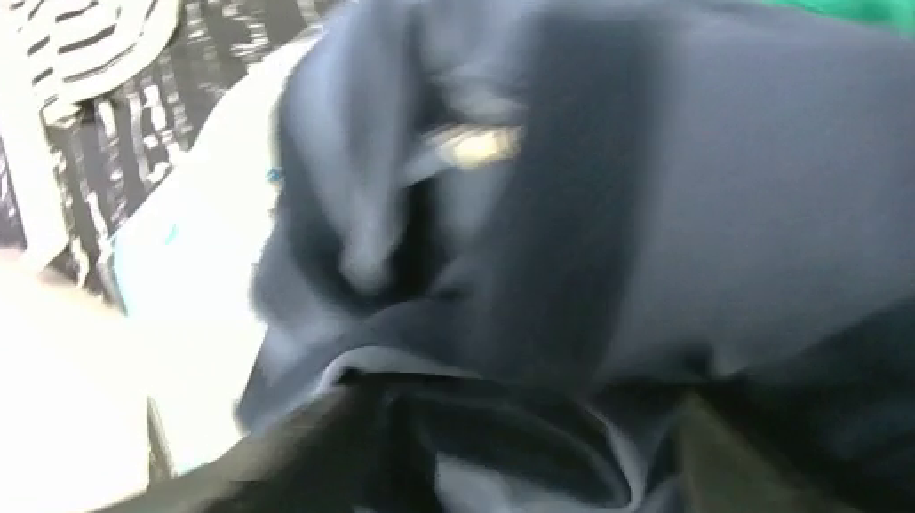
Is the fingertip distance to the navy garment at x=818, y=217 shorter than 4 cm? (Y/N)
N
